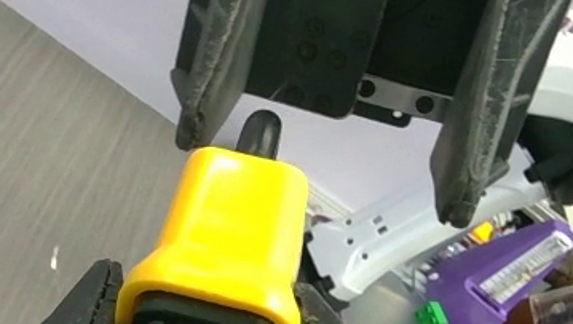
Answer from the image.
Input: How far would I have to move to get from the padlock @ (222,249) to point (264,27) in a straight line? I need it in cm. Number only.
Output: 13.1
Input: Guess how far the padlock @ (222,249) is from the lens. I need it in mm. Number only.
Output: 110
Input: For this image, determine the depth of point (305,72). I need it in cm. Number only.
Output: 23.0
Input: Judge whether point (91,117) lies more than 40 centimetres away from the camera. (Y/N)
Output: Y.
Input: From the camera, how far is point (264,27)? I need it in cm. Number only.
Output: 22.8
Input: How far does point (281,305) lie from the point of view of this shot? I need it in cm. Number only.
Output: 10.6
